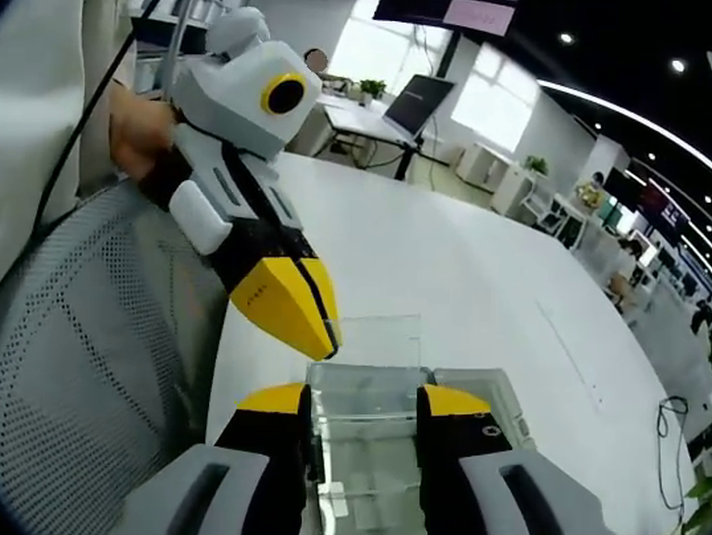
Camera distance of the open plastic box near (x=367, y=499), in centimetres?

17.2cm.

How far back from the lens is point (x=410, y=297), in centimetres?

39.7cm.

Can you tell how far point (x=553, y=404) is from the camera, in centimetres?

30.1cm.

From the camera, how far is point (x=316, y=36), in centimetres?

325.5cm.

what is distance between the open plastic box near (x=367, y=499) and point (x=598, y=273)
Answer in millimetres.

2193mm.

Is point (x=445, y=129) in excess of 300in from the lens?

No.

